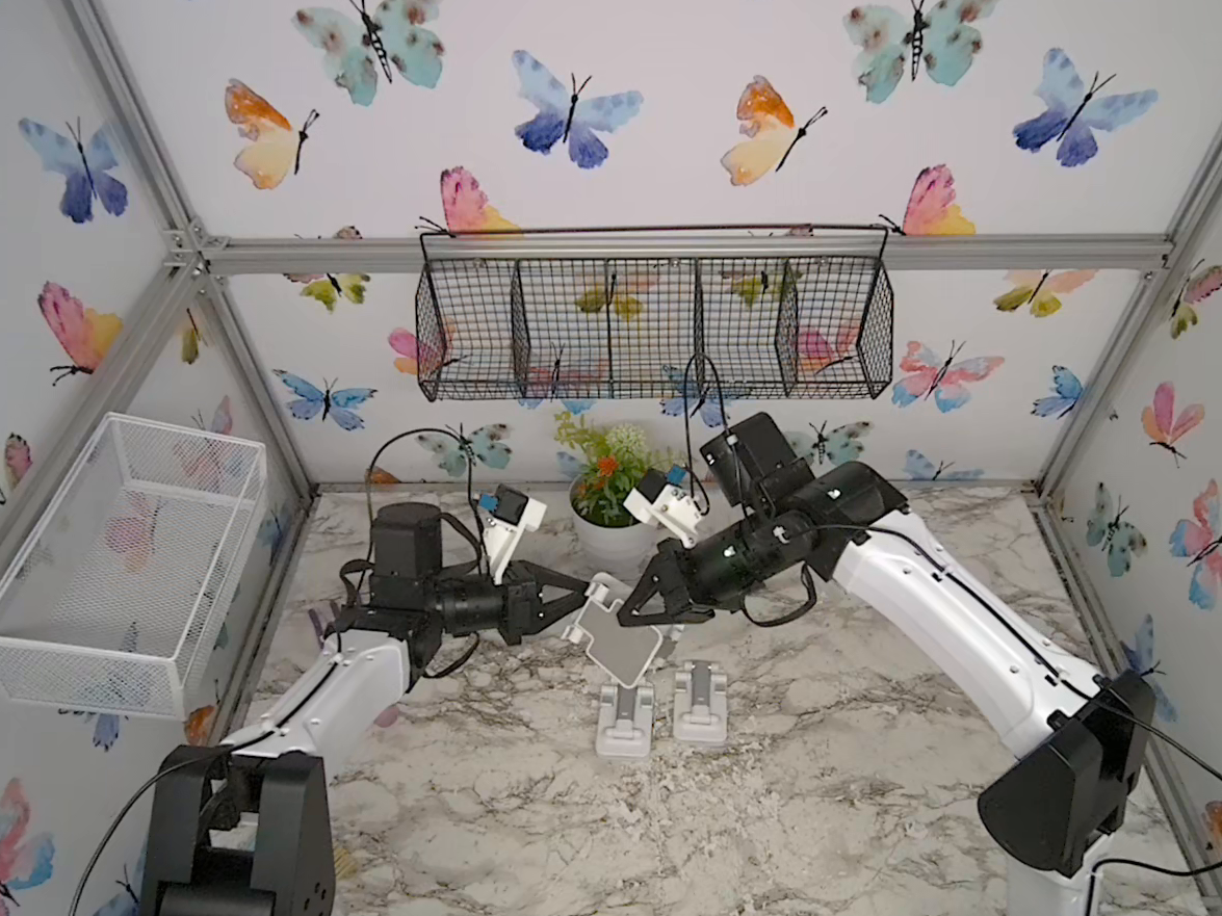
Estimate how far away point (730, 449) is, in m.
0.641
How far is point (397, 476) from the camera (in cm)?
126.5
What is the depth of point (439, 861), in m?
0.876
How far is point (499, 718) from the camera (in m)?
0.981
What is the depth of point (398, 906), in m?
0.844
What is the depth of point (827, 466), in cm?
125.8
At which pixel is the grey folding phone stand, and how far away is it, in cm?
(701, 692), 98.0 cm
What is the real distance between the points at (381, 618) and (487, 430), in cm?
58.6
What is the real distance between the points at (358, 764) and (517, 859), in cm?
22.9
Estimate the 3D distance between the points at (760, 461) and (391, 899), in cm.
61.8
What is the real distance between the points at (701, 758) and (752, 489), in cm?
43.0
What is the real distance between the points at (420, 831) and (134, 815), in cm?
48.6
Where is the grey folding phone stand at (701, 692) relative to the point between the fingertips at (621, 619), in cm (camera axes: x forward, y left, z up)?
22.8, -9.5, -10.9
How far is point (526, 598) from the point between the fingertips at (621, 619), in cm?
9.3
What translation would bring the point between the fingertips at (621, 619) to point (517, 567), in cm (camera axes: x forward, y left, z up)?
3.3, 10.5, 5.0
